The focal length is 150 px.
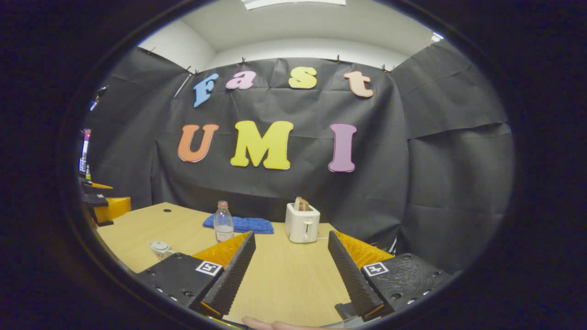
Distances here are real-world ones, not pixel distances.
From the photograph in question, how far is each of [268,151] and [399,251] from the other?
1.025 meters

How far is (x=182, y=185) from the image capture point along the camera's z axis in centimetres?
85.7

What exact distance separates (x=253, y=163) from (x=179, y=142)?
71.6 cm

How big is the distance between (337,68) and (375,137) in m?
0.728

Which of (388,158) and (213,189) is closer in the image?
(388,158)

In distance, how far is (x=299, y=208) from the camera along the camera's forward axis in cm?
66.6

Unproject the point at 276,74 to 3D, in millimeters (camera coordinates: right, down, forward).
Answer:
(-139, -824, 911)

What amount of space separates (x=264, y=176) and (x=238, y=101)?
2.054 ft

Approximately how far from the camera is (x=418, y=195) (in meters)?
0.540

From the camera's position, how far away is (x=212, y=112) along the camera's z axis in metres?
0.920

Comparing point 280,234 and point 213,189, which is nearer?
point 280,234

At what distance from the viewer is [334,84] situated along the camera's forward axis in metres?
0.860

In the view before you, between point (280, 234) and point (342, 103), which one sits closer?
point (280, 234)

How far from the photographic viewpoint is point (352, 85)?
0.813m

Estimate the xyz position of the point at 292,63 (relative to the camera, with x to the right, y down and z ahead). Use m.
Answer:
(-0.021, -0.975, 0.923)

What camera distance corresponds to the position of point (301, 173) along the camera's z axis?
2.633ft

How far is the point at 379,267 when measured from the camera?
0.057 metres

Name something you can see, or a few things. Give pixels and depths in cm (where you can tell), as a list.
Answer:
- teapot (161, 249)
- bottle (224, 222): 36.9 cm
